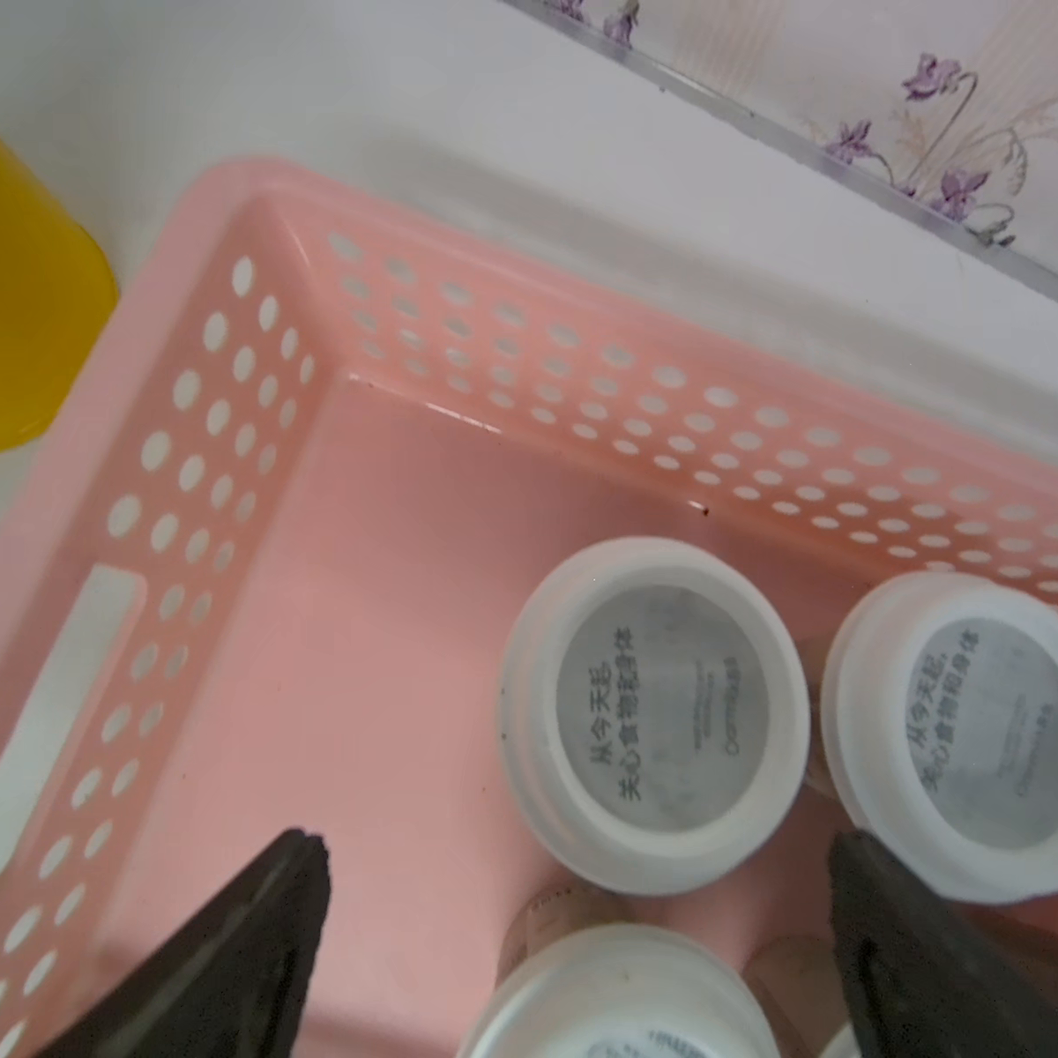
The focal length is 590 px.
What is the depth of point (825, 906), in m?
0.199
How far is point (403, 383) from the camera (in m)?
0.213
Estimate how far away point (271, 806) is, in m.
0.181
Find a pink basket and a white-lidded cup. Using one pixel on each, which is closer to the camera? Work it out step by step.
Pink basket: at (362, 416), depth ≈ 21.1 cm
White-lidded cup: at (651, 670), depth ≈ 13.0 cm
Comparison: 13.0 < 21.1
Answer: white-lidded cup
